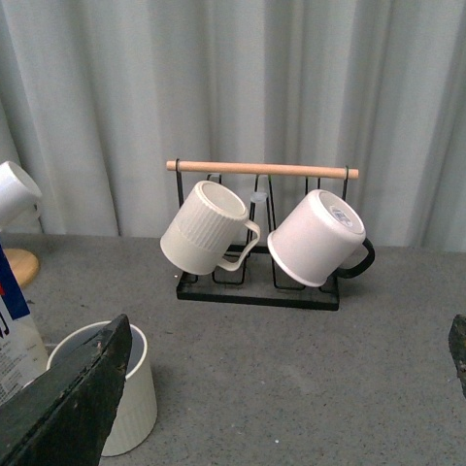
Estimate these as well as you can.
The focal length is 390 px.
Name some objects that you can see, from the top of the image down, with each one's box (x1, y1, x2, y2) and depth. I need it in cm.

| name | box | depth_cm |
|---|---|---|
| black metal mug rack | [167, 159, 375, 311] | 57.5 |
| white cup | [160, 181, 260, 275] | 46.7 |
| white mug | [267, 189, 375, 287] | 43.4 |
| white cup | [48, 321, 157, 456] | 33.9 |

